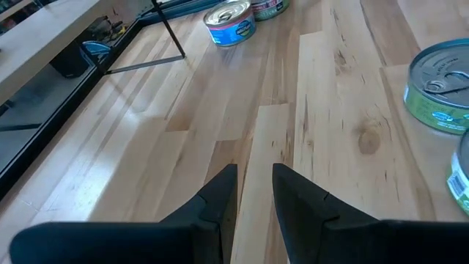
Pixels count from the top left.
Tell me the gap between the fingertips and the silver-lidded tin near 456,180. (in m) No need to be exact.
0.14 m.
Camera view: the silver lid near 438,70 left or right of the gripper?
Right.
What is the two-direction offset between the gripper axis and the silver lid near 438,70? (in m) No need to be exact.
Right by 0.16 m, up by 0.04 m.
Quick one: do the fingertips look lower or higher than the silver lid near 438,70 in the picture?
Lower.
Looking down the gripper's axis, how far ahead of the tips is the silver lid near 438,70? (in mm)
108 mm.
